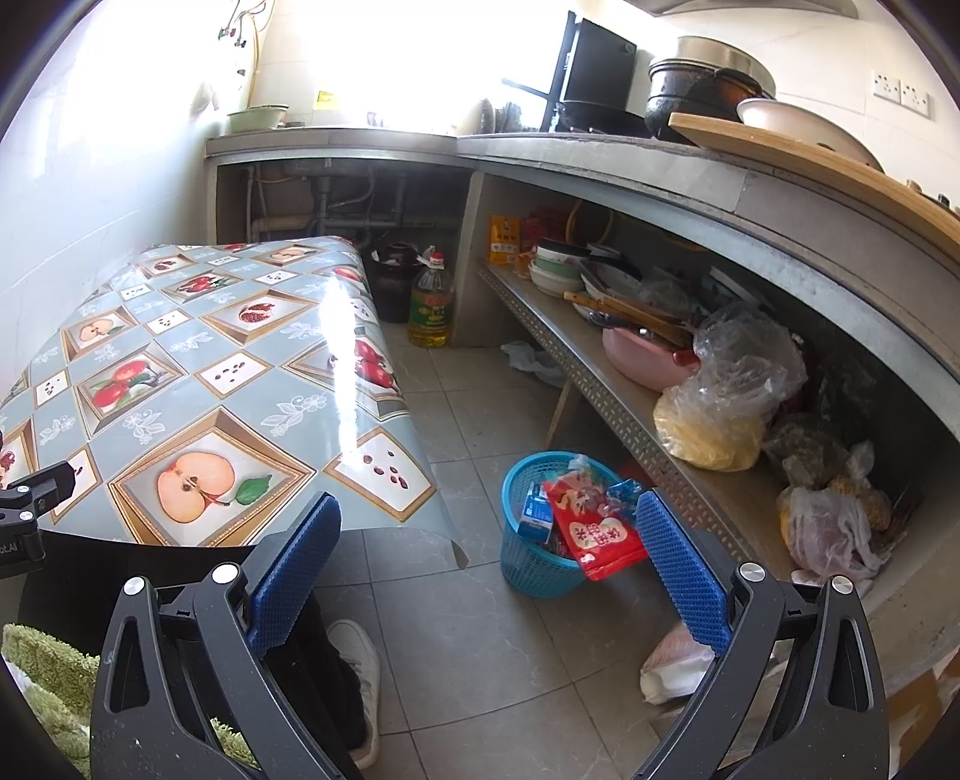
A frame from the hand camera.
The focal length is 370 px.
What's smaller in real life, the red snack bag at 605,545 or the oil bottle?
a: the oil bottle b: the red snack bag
b
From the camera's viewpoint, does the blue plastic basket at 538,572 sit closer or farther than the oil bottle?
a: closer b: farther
a
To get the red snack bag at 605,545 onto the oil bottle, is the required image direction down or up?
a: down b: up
b
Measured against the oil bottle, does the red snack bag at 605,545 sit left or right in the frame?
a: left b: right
b
